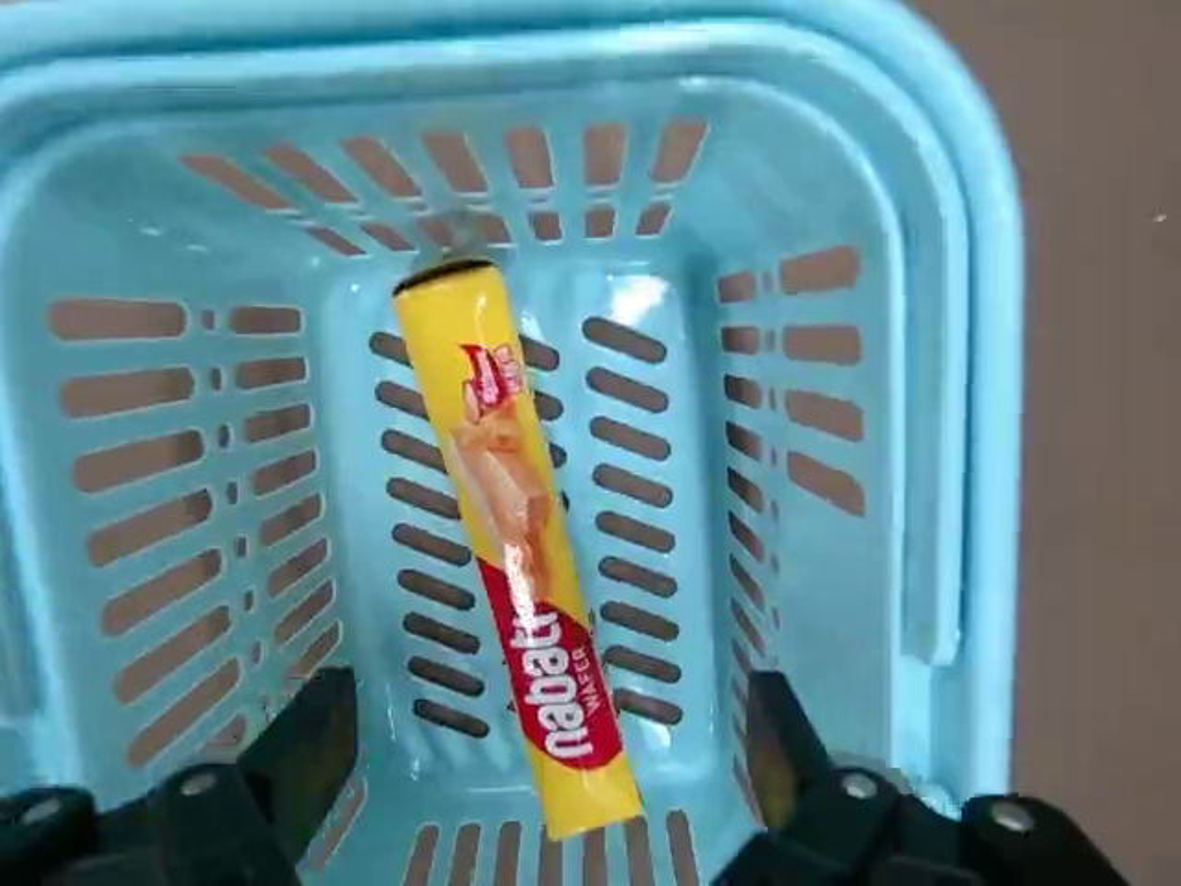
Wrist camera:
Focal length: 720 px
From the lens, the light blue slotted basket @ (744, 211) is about 22.0 centimetres away.
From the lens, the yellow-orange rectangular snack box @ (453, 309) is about 21.8 centimetres away.
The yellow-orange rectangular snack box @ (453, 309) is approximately 2.9 centimetres in width.
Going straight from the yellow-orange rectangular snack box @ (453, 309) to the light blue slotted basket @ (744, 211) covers 9.4 centimetres.
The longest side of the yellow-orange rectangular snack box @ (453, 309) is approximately 19.7 centimetres.
